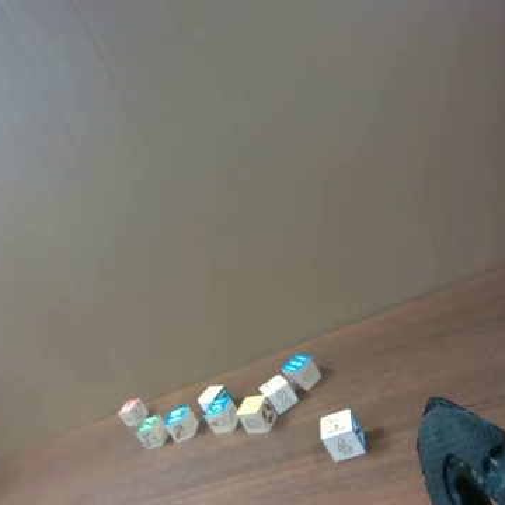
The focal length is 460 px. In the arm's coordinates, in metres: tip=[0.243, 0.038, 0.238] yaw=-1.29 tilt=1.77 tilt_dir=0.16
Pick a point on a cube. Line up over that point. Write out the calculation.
Cube: pixel (342, 439)
Where the gripper would land: below the image
Gap right in the image ≈ 0.012 m
Gap up in the image ≈ 0.281 m
Image right, in the arm's axes = (cos(yaw), sin(yaw)) = (cos(-1.29), sin(-1.29)) = (0.277, -0.961)
Image up, in the arm's axes = (-sin(yaw), cos(yaw)) = (0.961, 0.277)
Move = gap right × image right + gap up × image up = 0.012 × (0.277, -0.961) + 0.281 × (0.961, 0.277) = (0.273, 0.066) m
Goal = tip + move = (0.243, 0.038) + (0.273, 0.066) = (0.516, 0.104) m
Distance to move = √(0.273² + 0.066²) = 0.281 m
Lined up before moving (within 0.02 m)? 0.281 ≥ 0.02, so no
